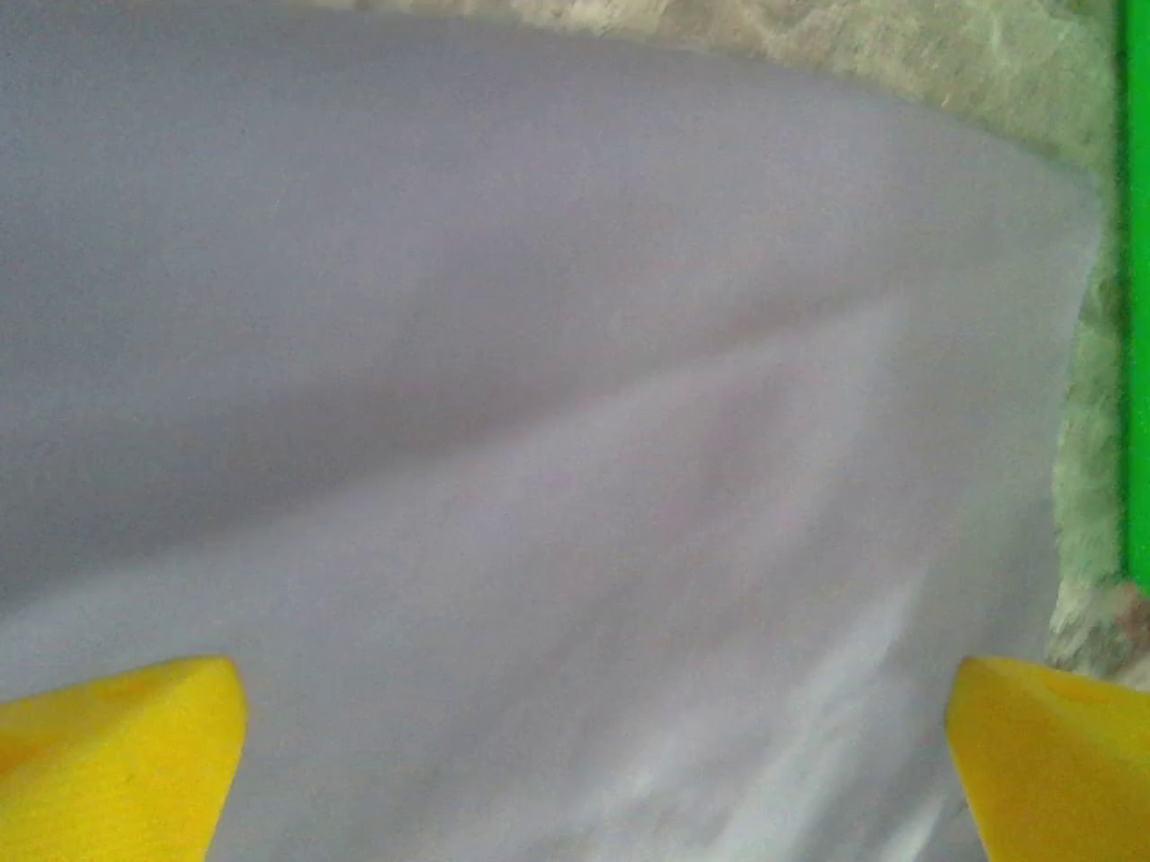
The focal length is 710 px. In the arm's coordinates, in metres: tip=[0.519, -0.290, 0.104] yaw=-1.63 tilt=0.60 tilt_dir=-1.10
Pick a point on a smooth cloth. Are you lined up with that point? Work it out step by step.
Smooth cloth: pixel (539, 413)
Where the gripper would land if lowered vertically: (418, 539)
Error right in the picture ~ 0.030 m
Error up in the picture ~ 0.027 m
Picture right, in the arm's axes = (cos(yaw), sin(yaw)) = (cos(-1.63), sin(-1.63)) = (-0.059, -0.998)
Picture up, in the arm's axes = (-sin(yaw), cos(yaw)) = (0.998, -0.059)
Move = error right * picture right + error up * picture up = 0.030 * (-0.059, -0.998) + 0.027 * (0.998, -0.059) = (0.025, -0.032) m
New position = tip + move = (0.519, -0.290) + (0.025, -0.032) = (0.544, -0.322) m
Distance to move = sqrt(0.025**2 + (-0.032)**2) = 0.041 m
Lined up (within 0.02 m)? 0.041 >= 0.02, so no
